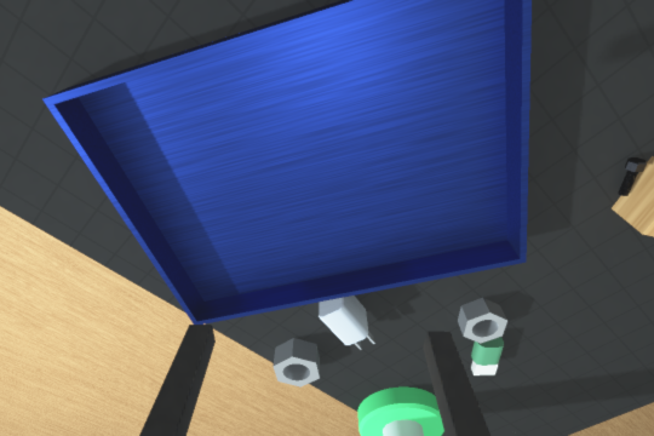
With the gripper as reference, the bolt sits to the right.
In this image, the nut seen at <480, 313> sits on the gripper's right.
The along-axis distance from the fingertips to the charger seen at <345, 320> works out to 10.1 cm.
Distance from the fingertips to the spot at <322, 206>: 13.1 cm.
